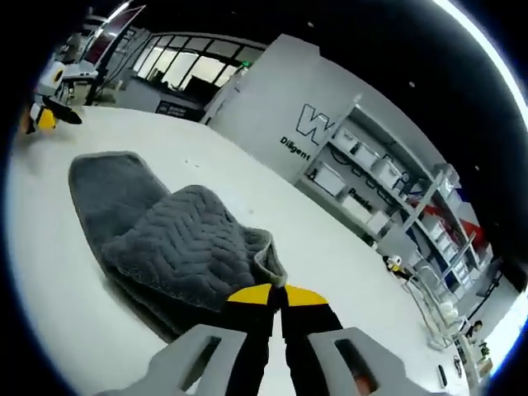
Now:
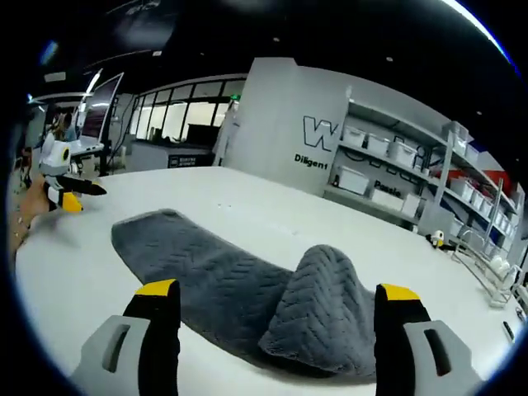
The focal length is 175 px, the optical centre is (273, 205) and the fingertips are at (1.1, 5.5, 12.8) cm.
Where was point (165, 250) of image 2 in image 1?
[113, 194]
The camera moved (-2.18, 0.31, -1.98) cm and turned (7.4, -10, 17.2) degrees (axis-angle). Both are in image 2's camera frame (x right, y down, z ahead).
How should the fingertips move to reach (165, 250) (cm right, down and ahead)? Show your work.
Match in image 1: (113, 194)
Lens distortion: too large to triangulate
Depth by eye ~ 22.7 cm
Right of the camera ~ -16.7 cm
Down from the camera ~ 6.9 cm
Offset = (right, down, depth) - fingertips = (-16.7, 6.9, 22.7) - (1.1, 5.5, 12.8) = (-17.8, 1.4, 9.9) cm
Would closing now pinch that exact spot? no
